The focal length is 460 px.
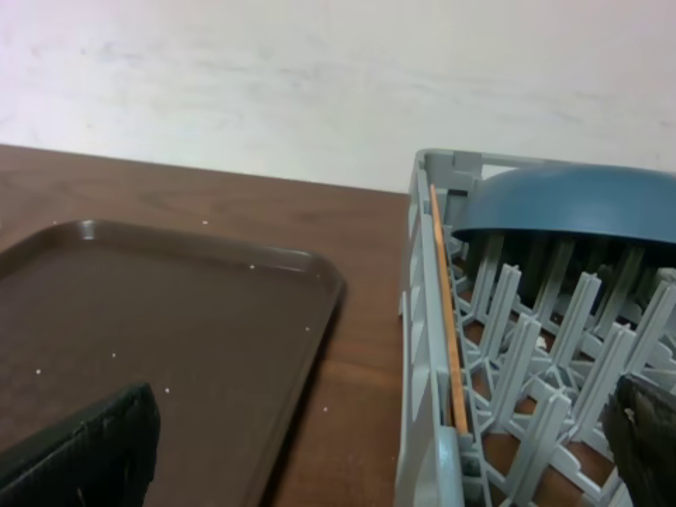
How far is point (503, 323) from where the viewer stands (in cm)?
30.8

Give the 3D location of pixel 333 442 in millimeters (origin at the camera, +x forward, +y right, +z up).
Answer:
(283, -2, -117)

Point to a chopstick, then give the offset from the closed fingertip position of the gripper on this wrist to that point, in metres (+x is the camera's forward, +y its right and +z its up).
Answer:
[448,317], offset (0.140, 0.050, 0.001)

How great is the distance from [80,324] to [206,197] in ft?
0.811

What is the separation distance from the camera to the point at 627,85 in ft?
1.640

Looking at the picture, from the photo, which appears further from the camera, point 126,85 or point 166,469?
point 126,85

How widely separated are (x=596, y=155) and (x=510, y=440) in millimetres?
418

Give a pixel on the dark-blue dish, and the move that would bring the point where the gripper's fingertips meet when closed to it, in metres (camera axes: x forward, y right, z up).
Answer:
(597, 211), offset (0.152, 0.140, 0.058)

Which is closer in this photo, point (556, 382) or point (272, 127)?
point (556, 382)

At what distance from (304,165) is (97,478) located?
0.570 metres

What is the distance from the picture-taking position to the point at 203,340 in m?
0.355

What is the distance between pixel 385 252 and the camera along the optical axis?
1.587ft

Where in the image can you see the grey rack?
(420,351)

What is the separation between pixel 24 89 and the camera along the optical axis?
653 millimetres

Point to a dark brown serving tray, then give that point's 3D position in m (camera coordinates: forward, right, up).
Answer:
[96, 324], at (0.365, -0.184, -0.054)

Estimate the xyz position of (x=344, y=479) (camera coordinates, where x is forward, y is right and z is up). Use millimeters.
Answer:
(262, 4, -129)

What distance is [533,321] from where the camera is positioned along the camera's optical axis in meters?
0.242

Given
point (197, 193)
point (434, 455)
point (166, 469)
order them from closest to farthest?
point (434, 455) → point (166, 469) → point (197, 193)

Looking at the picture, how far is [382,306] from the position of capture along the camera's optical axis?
0.403 meters

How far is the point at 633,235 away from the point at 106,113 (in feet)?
2.150

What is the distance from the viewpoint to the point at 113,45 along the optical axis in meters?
0.598
